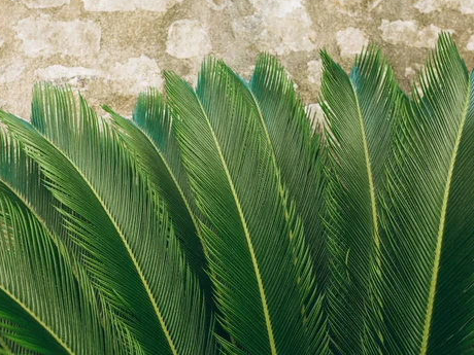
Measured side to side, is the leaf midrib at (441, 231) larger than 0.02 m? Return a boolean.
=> False
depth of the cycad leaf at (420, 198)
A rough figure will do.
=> 1.6 m.
